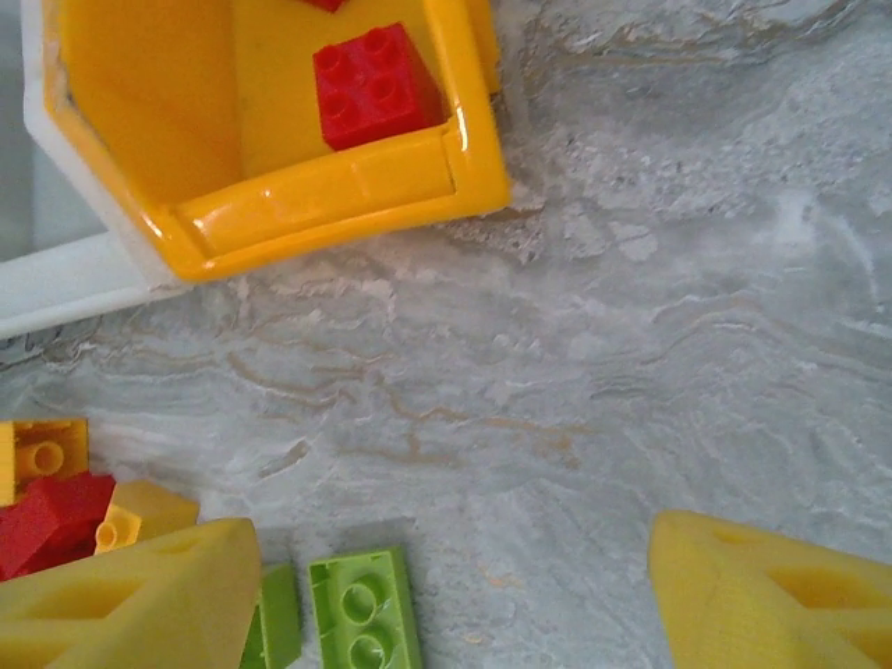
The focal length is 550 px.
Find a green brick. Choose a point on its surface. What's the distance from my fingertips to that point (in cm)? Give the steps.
Where the fingertips would meet: at (454, 541), depth ≈ 9.3 cm
Green brick: at (367, 611), depth ≈ 18.0 cm
Ahead = object depth − fingertip depth = 18.0 − 9.3 = 8.7 cm
Right of the fingertips ≈ -2.8 cm
Down from the fingertips ≈ 5.7 cm
Distance = √(ahead² + right² + down²) = √(8.7² + (-2.8)² + 5.7²) = 10.8 cm
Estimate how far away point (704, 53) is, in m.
0.179
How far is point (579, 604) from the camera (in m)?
0.169
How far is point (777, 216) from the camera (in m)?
0.167
